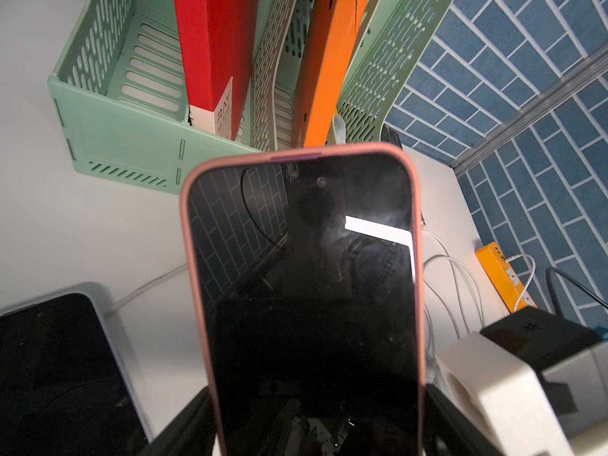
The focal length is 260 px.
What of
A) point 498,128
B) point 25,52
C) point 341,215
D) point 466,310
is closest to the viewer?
point 341,215

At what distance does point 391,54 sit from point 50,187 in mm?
418

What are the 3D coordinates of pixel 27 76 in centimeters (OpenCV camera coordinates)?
(-25.9, -13.3, 26.4)

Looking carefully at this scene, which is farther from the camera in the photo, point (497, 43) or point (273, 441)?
point (497, 43)

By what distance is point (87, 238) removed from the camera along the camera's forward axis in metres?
0.225

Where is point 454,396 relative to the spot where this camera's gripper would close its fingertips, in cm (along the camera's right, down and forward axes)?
(5.6, 0.9, 0.5)

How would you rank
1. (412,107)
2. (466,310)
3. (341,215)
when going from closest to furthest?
1. (341,215)
2. (466,310)
3. (412,107)

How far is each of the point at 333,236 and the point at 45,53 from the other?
14.82 inches

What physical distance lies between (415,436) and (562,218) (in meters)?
0.664

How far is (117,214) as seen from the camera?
0.802 ft

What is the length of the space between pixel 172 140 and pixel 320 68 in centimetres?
13.4

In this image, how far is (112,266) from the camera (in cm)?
22.3

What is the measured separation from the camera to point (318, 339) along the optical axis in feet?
0.260

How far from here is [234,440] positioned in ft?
0.268

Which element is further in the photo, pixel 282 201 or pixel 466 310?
pixel 466 310

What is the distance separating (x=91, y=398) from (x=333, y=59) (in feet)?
0.904

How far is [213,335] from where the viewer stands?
8.2 centimetres

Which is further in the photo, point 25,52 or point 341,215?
point 25,52

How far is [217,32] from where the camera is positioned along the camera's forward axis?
0.199 metres

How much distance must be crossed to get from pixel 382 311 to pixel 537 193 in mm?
689

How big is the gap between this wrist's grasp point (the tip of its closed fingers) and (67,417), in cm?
18.1

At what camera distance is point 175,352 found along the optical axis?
215mm

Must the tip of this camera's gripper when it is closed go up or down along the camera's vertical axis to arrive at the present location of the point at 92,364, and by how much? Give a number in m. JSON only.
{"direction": "down", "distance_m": 0.034}

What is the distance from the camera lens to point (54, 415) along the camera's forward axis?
0.532 feet

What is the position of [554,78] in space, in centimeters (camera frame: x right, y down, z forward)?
(53.6, -29.9, 52.7)

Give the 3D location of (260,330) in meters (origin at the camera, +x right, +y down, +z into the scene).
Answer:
(-0.014, 0.031, 0.081)

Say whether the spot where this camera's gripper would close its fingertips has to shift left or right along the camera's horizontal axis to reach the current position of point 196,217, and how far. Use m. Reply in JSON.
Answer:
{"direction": "left", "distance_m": 0.038}
